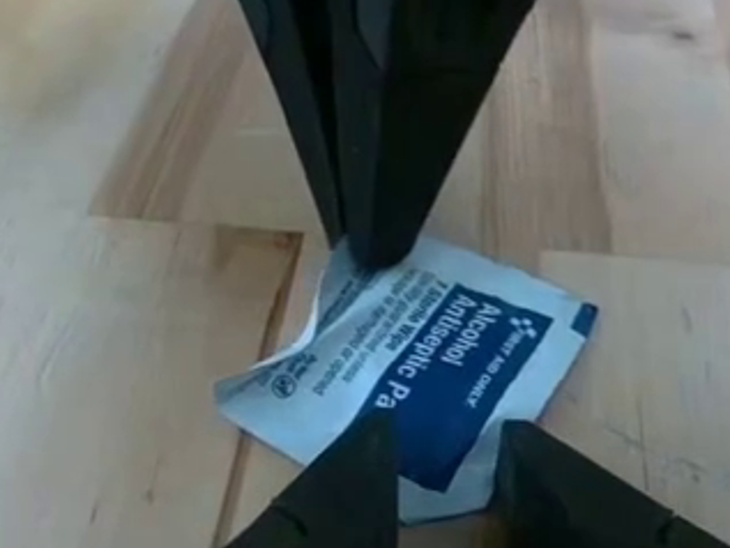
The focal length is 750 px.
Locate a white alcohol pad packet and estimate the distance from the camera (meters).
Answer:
[417,351], 0.105 meters

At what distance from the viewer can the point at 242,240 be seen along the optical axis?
116mm

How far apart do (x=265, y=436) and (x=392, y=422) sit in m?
0.018

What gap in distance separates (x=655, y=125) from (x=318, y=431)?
0.266 ft

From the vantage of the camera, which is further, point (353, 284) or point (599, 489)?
point (353, 284)

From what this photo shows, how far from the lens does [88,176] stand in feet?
0.409

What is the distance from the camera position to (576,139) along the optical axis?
5.06 inches

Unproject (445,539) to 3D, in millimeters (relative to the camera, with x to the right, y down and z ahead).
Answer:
(10, 32, 87)

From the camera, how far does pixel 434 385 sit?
102 mm

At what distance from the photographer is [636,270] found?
4.28 inches

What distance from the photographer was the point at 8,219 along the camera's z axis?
0.389 feet

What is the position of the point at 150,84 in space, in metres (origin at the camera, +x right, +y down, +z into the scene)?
(-0.039, -0.035, 0.141)

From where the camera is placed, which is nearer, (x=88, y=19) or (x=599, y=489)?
(x=599, y=489)

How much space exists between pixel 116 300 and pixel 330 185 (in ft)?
0.121

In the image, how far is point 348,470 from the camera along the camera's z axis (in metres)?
0.086

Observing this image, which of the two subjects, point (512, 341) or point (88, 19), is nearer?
point (512, 341)

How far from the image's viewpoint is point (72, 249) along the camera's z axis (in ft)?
0.375
